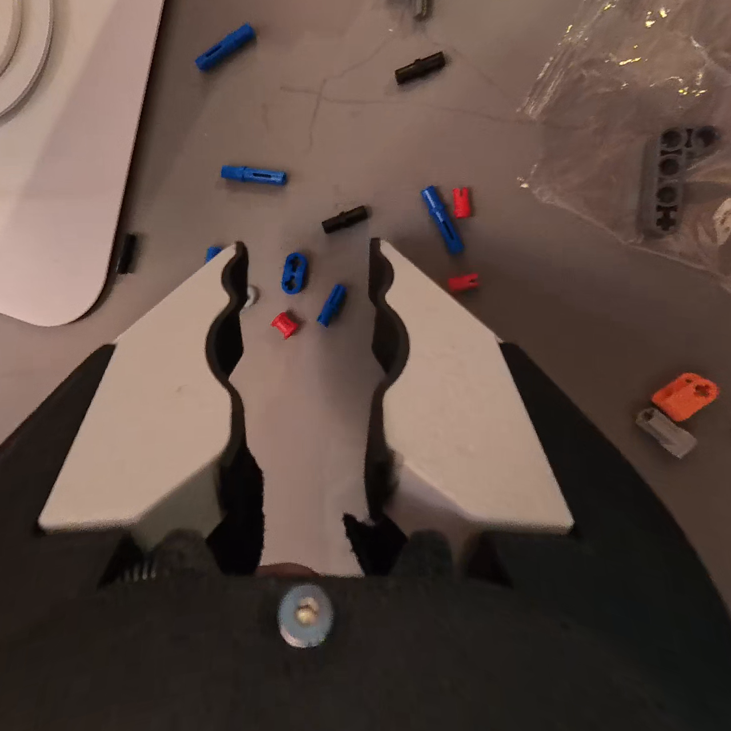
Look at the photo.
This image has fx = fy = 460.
How far is the red bush @ <284, 324> from me, looking through this camera? Round it.

16 centimeters

what's the real distance the spot at <68, 401> to the red bush @ <284, 324>
Round it.

9 centimeters

Check: the grey beam @ <669, 180> nearer than 6.5 centimeters to camera?

no

How much distance separates the camera from the blue connector @ <294, 272>? Round it.

16 centimeters

What's farther from the viewpoint: the spot at <253, 35> or the spot at <360, 510>?

the spot at <360, 510>

